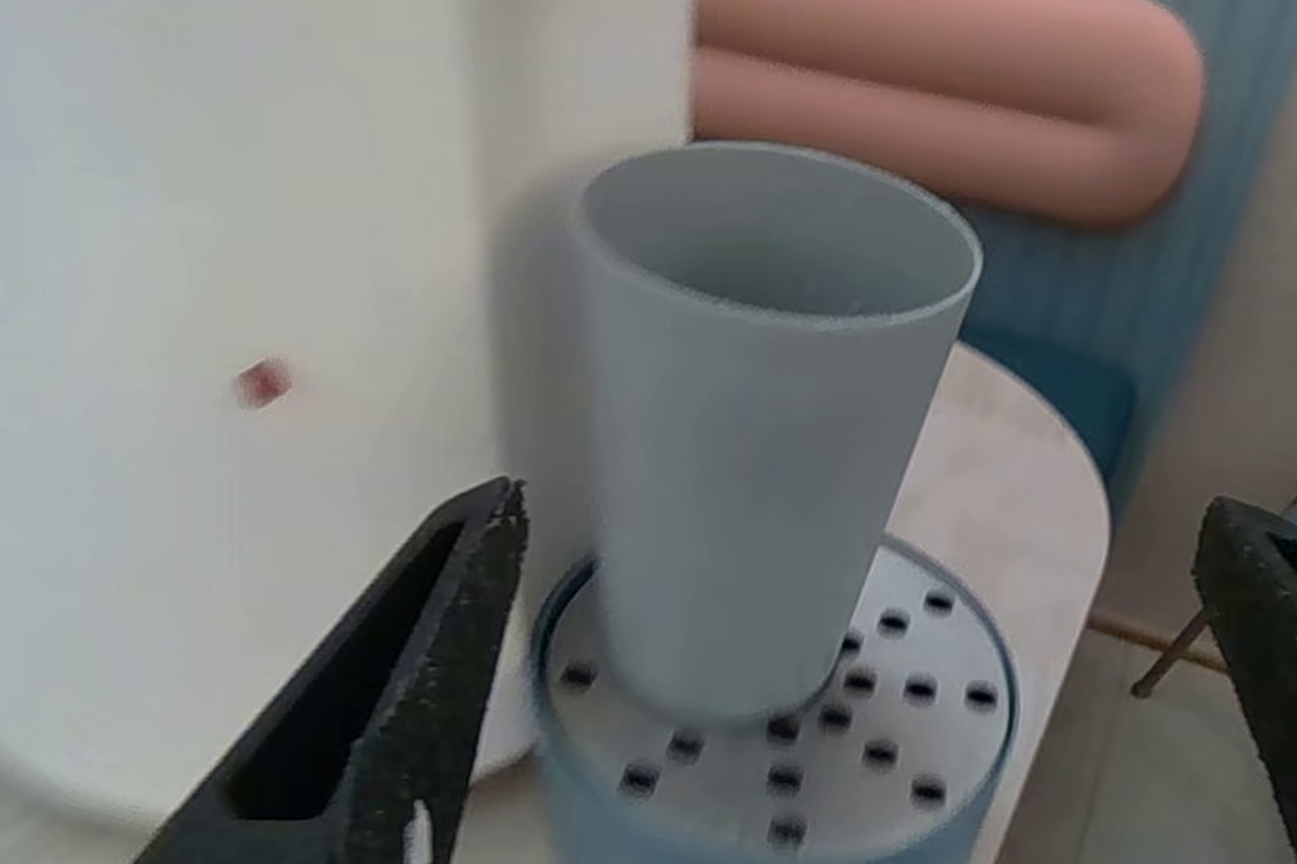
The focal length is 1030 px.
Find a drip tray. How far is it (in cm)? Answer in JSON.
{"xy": [770, 838], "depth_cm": 22.4}
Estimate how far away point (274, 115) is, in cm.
16.6
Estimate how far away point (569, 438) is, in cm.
24.6
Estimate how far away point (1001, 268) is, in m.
1.193
